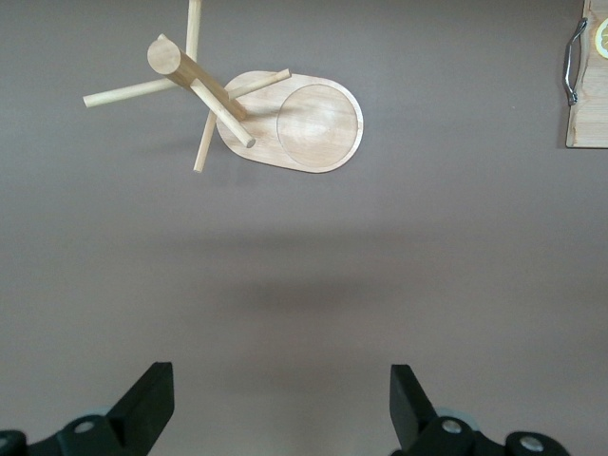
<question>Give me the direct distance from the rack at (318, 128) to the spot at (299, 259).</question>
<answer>204 mm</answer>
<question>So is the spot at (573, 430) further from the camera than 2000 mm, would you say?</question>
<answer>no</answer>
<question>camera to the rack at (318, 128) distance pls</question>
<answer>551 mm</answer>
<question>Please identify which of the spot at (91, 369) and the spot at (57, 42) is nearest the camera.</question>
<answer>the spot at (57, 42)</answer>
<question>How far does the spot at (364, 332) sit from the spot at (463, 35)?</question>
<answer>476 mm</answer>
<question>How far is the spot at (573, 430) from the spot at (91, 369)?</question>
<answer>840 mm</answer>
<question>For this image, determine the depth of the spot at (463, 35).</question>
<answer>528 mm</answer>
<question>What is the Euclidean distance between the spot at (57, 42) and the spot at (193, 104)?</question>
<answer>212 mm</answer>
